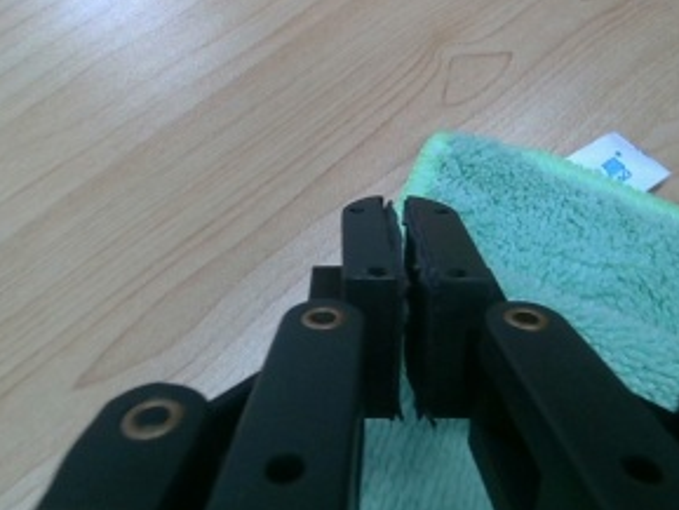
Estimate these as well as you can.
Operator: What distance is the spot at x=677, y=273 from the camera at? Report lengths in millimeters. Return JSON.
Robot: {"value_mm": 113}
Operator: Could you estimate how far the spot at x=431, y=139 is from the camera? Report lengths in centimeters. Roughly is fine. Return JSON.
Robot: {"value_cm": 15}
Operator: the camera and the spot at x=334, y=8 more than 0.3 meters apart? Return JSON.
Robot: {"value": false}
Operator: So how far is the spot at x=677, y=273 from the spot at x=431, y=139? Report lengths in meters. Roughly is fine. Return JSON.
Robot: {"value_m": 0.07}
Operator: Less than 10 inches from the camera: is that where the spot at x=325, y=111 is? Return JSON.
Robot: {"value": true}
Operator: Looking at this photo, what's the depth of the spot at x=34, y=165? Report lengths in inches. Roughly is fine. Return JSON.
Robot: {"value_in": 6}
